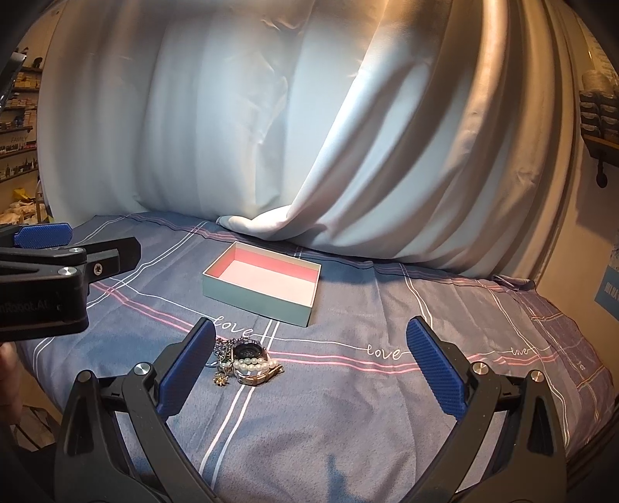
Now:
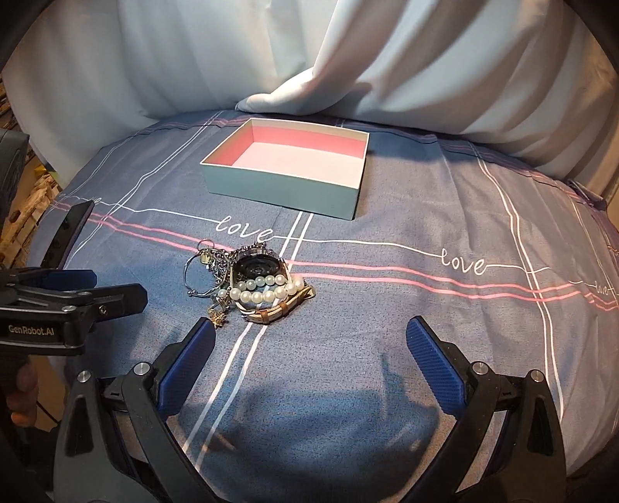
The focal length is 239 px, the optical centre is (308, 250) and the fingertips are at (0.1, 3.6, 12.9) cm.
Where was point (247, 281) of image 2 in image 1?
[240, 360]
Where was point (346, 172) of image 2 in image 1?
[302, 293]
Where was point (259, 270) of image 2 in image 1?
[248, 354]
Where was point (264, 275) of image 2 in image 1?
[250, 357]
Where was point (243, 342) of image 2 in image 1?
[241, 395]
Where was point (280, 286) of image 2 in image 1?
[265, 363]
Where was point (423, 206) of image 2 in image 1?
[356, 318]
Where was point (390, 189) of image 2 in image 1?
[333, 306]
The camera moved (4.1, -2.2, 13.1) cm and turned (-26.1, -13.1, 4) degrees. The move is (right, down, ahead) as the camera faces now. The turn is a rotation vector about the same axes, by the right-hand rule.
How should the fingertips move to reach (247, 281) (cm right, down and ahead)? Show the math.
Match in image 1: (240, 360)
Lens distortion: too large to triangulate
Estimated depth ≈ 19.7 cm
Right of the camera ≈ -5.2 cm
Down from the camera ≈ 2.7 cm
From the fingertips = (right, down, depth) - fingertips = (-5.2, 2.7, 19.7) - (0.1, 3.6, 12.9) = (-5.3, -0.9, 6.8) cm
If I closed now, would that point be between the fingertips? no
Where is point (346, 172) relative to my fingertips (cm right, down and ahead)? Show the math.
Match in image 1: (302, 293)
Lens distortion: too large to triangulate
Estimated depth ≈ 33.0 cm
Right of the camera ≈ 5.4 cm
Down from the camera ≈ -11.2 cm
From the fingertips = (right, down, depth) - fingertips = (5.4, -11.2, 33.0) - (0.1, 3.6, 12.9) = (5.3, -14.8, 20.1) cm
If I closed now, would that point be between the fingertips? no
